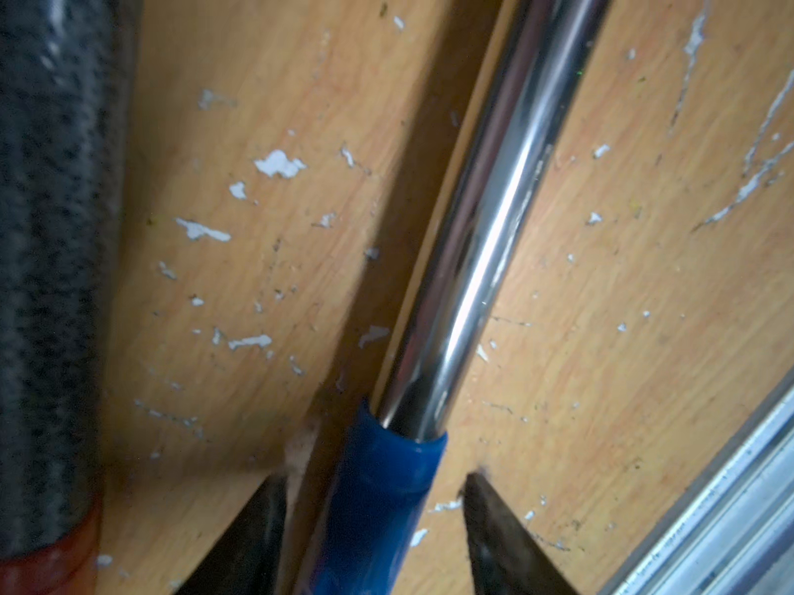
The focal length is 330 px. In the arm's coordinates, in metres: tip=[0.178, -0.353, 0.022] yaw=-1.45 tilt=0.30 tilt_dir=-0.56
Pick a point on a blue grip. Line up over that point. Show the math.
Blue grip: at (385, 490)
Where the gripper would land: (356, 456)
Gap right in the picture ≈ 0.003 m
Gap up in the picture ≈ 0.010 m (measured in the arm's xy plane; from this camera angle, the point appears below the landing spot)
Picture right, in the arm's axes = (cos(yaw), sin(yaw)) = (cos(-1.45), sin(-1.45)) = (0.121, -0.993)
Picture up, in the arm's axes = (-sin(yaw), cos(yaw)) = (0.993, 0.121)
Move = gap right * picture right + gap up * picture up = 0.003 * (0.121, -0.993) + 0.010 * (0.993, 0.121) = (0.010, -0.002) m
Target = tip + move = (0.178, -0.353) + (0.010, -0.002) = (0.188, -0.355) m
Length of the move = sqrt(0.010^2 + (-0.002)^2) = 0.010 m
Lined up before moving (within 0.02 m)? 0.010 < 0.02, so yes
